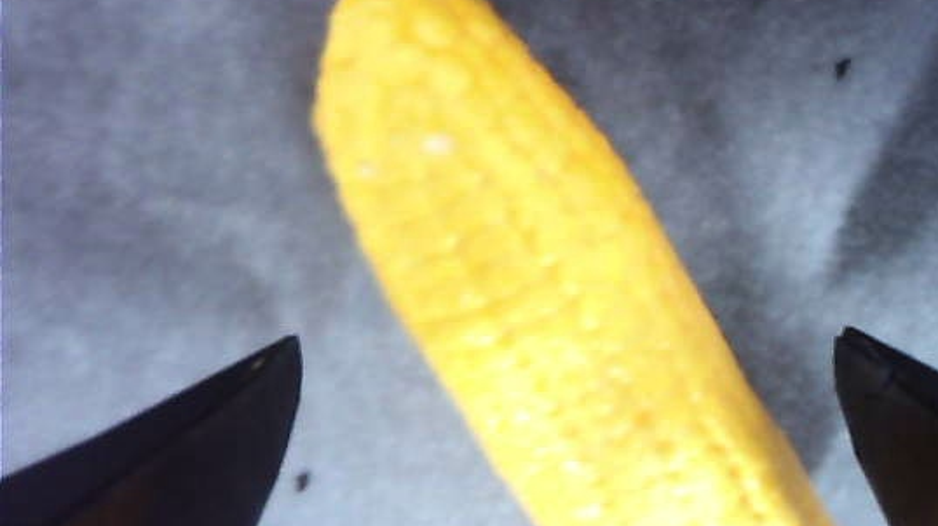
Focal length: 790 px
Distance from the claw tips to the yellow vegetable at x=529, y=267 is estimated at 35 millimetres.
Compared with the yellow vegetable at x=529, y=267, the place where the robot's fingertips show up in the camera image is lower.
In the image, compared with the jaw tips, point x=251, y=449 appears lower.
